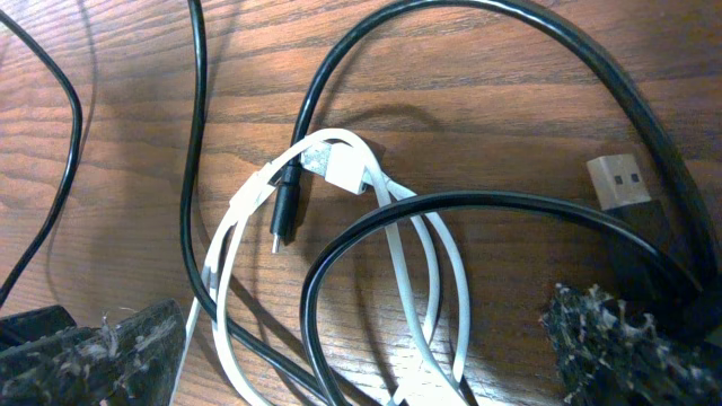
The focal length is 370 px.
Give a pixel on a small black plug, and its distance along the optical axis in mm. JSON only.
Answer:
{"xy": [284, 214], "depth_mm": 130}

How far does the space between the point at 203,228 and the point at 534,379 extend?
133 mm

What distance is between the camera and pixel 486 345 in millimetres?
104

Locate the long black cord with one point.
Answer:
[485, 201]

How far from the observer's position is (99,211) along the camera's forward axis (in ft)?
0.634

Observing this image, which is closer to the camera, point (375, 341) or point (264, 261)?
point (375, 341)

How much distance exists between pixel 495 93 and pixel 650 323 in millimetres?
69

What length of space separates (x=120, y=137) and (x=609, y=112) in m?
0.213

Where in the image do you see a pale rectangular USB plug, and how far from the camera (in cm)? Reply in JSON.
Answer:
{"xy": [619, 182], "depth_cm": 9.2}

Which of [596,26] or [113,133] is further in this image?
[113,133]

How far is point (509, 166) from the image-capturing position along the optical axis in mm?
104

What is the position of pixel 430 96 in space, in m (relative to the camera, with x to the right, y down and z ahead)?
(0.023, -0.033, 0.116)

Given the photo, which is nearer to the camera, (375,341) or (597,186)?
(597,186)

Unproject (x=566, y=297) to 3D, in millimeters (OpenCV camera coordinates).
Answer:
(51, 23, 88)

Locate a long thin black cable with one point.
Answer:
(508, 201)

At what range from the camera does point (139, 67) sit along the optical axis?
0.187m

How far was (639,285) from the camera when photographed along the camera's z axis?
83 millimetres

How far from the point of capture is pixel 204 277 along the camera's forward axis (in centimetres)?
14.9

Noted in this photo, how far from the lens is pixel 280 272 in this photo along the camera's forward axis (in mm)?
137

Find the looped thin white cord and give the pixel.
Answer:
(344, 168)

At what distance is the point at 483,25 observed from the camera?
110mm

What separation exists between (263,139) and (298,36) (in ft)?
0.138
